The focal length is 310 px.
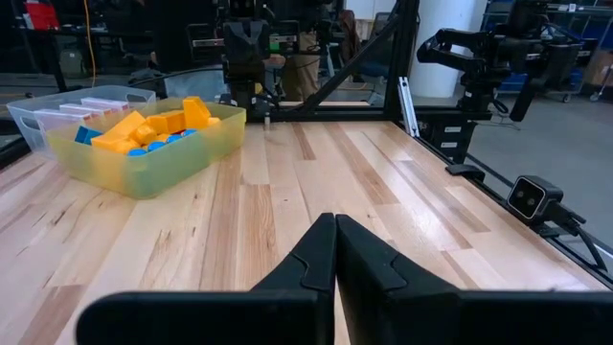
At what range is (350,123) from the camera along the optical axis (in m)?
0.746

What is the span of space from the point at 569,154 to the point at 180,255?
3.693 meters

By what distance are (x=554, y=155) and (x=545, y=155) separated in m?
0.088

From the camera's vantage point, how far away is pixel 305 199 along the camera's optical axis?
432 millimetres

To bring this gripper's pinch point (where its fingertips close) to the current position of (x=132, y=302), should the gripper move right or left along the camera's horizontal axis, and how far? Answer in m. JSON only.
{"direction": "left", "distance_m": 0.030}

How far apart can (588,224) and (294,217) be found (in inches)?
92.26

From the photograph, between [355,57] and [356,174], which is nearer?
[356,174]

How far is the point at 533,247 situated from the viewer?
35.9 cm

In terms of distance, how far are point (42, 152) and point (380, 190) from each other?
1.869 feet

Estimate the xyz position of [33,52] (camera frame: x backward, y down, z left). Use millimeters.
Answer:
(-4262, -1708, 3819)

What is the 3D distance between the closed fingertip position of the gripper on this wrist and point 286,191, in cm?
34.2

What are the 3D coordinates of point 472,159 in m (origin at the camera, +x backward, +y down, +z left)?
(-2.733, -0.140, -1.454)

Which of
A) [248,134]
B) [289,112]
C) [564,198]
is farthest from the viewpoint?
[564,198]

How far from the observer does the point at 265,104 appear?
2.358 ft

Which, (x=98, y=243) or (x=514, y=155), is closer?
(x=98, y=243)

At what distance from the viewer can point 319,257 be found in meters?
0.072

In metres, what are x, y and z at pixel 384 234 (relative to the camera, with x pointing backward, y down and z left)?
(-0.371, 0.070, -0.091)

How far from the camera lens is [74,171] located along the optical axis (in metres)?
0.447

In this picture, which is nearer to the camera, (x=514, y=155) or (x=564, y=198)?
(x=564, y=198)

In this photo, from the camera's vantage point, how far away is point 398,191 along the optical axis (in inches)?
18.21

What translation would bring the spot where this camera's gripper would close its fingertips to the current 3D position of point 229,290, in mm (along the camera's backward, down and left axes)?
(-177, 88, 83)

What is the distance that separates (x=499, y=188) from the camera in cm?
229.7

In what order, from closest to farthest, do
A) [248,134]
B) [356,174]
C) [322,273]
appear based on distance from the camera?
[322,273], [356,174], [248,134]

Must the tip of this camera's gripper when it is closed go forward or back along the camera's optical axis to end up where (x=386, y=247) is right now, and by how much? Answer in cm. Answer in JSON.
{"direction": "back", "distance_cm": 3.2}

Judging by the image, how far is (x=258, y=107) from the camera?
713 millimetres

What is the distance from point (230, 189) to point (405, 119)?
45.0 cm

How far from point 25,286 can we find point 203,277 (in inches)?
6.17
